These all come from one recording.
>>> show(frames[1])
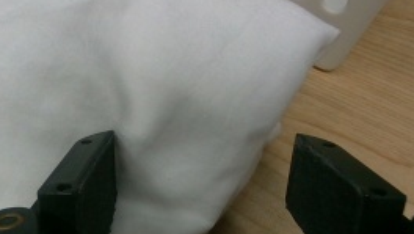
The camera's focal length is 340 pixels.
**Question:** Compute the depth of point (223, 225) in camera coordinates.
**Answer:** The camera is 5.2 inches from point (223, 225).

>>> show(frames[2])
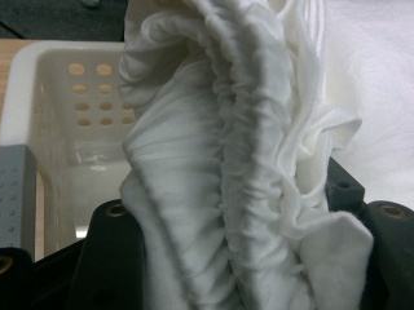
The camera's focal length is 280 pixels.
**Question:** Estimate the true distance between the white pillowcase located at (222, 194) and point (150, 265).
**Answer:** My estimate is 0.9 inches.

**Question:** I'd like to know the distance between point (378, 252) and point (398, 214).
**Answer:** It's about 0.6 inches.

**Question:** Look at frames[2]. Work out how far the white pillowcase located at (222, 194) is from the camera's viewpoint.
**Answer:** Roughly 2.8 inches.

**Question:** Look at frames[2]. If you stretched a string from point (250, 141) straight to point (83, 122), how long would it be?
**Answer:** ~6.5 inches

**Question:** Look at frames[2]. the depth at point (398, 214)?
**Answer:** Roughly 2.8 inches from the viewpoint.

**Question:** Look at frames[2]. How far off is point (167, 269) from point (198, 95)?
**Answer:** 1.8 inches or so.

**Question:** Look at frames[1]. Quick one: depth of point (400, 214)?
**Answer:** Roughly 2.7 inches from the viewpoint.

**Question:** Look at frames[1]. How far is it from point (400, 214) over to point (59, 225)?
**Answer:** They're about 2.7 inches apart.

